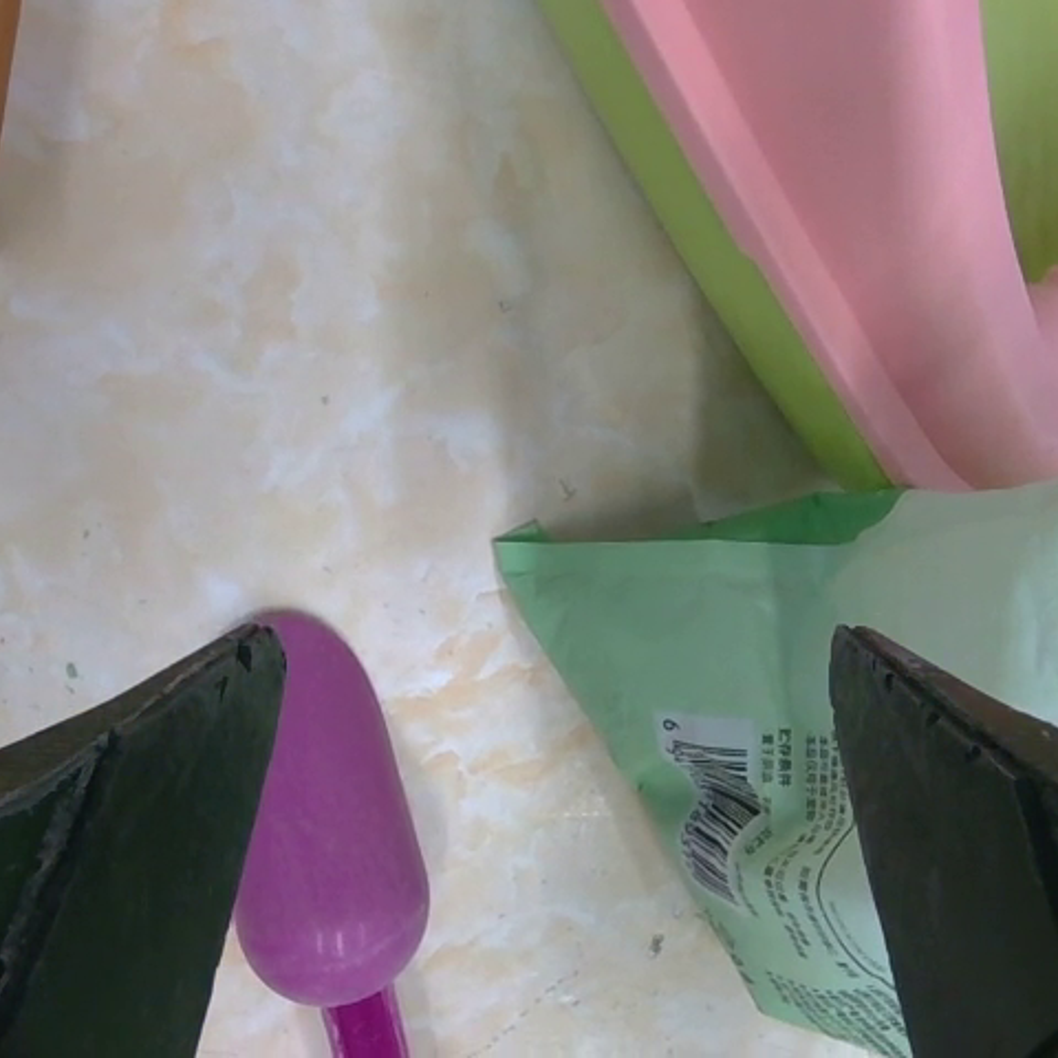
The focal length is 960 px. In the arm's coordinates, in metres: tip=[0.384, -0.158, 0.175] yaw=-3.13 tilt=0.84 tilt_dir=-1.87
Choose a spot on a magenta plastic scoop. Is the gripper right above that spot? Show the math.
Magenta plastic scoop: pixel (333, 887)
Spot straight below the gripper: (390, 550)
Offset right in the picture ≈ -0.023 m
Offset up in the picture ≈ -0.093 m
Picture right, in the arm's axes = (cos(yaw), sin(yaw)) = (cos(-3.13), sin(-3.13)) = (-1.000, -0.012)
Picture up, in the arm's axes = (-sin(yaw), cos(yaw)) = (0.012, -1.000)
Move = offset right × picture right + offset up × picture up = -0.023 × (-1.000, -0.012) + (-0.093) × (0.012, -1.000) = (0.022, 0.093) m
Target = tip + move = (0.384, -0.158) + (0.022, 0.093) = (0.406, -0.065) m
Distance to move = √(0.022² + 0.093²) = 0.096 m
Lined up (within 0.02 m)? 0.096 ≥ 0.02, so no
